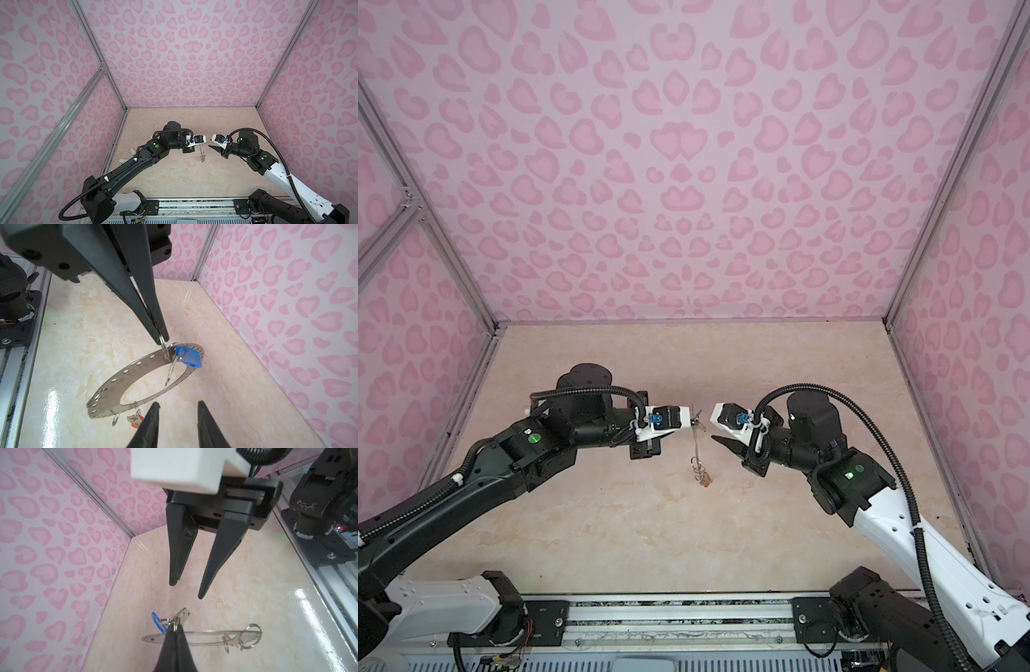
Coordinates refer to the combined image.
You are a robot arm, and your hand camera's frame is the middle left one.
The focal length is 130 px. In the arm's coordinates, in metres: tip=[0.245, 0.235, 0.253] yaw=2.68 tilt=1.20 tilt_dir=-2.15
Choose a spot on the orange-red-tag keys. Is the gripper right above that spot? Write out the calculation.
Orange-red-tag keys: pixel (135, 420)
Spot straight below the gripper: (144, 438)
Gap right in the image ≈ -0.025 m
Gap up in the image ≈ 0.028 m
Image right, in the arm's axes = (cos(yaw), sin(yaw)) = (cos(2.68), sin(2.68)) = (-0.895, 0.445)
Image up, in the arm's axes = (-sin(yaw), cos(yaw)) = (-0.445, -0.895)
Move = gap right × image right + gap up × image up = -0.025 × (-0.895, 0.445) + 0.028 × (-0.445, -0.895) = (0.010, -0.036) m
New position = tip + move = (0.245, 0.235) + (0.010, -0.036) = (0.255, 0.199) m
Length of the move = √(0.010² + (-0.036)²) = 0.037 m
Lined up (within 0.02 m)? 0.037 ≥ 0.02, so no
